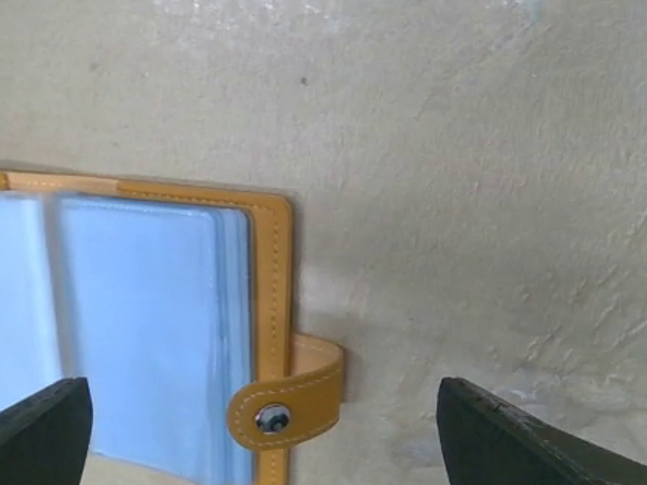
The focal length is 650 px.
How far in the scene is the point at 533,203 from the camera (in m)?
0.166

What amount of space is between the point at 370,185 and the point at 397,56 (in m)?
0.033

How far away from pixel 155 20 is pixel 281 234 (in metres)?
0.071

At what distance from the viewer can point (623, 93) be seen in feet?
0.505

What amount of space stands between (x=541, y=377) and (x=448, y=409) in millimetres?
45

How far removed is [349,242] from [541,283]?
51 millimetres

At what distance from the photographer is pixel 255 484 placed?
21.3cm

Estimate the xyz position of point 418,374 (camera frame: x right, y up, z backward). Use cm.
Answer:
(2.7, -3.8, -18.7)

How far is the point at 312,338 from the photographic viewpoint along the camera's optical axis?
19.4cm

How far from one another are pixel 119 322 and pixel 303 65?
0.099m

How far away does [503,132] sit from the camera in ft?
0.538

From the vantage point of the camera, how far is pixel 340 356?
0.191m

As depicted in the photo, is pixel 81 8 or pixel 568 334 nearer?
pixel 568 334

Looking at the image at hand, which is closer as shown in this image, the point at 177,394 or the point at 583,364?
the point at 583,364

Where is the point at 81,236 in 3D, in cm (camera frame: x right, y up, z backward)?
(-7.7, 0.2, -20.3)

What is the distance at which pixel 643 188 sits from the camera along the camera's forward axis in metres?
0.157

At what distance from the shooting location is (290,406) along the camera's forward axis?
173 millimetres

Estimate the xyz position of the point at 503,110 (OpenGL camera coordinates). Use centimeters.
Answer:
(4.3, 3.1, -16.3)

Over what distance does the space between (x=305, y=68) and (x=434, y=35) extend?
34 mm

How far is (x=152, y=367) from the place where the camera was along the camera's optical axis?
20.5 centimetres
